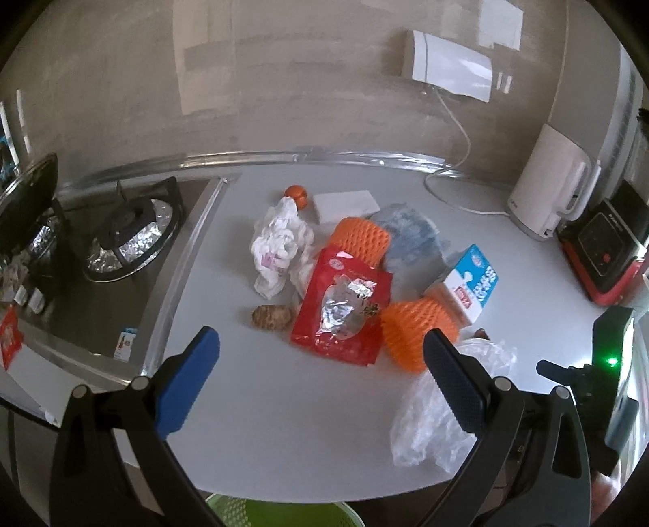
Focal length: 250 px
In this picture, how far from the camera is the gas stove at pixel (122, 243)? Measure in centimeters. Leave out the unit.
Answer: 29.2
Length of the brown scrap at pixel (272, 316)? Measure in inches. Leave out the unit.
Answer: 1.7
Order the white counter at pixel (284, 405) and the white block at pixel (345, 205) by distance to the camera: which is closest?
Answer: white counter
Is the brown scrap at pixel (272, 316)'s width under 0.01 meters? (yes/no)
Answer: No
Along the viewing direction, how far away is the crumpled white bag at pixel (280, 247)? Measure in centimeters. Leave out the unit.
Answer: 29.0
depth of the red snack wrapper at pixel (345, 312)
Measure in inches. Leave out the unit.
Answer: 10.3
